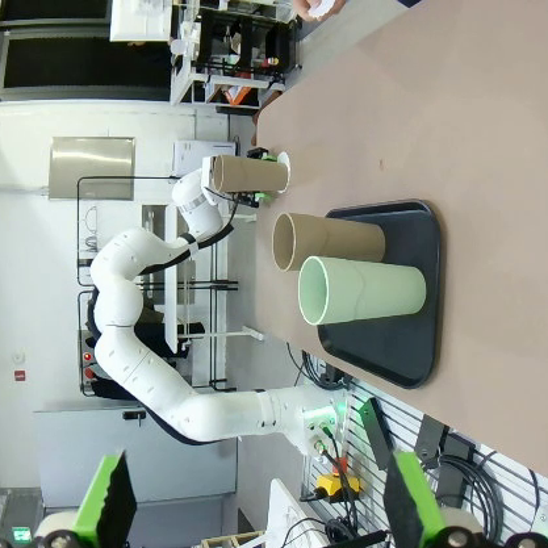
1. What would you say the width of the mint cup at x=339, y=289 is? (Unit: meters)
0.072
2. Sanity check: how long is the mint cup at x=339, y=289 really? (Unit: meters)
0.174
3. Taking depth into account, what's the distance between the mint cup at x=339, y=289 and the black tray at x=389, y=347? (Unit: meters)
0.199
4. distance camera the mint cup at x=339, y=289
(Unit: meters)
0.550
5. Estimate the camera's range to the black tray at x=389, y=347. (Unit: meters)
0.694
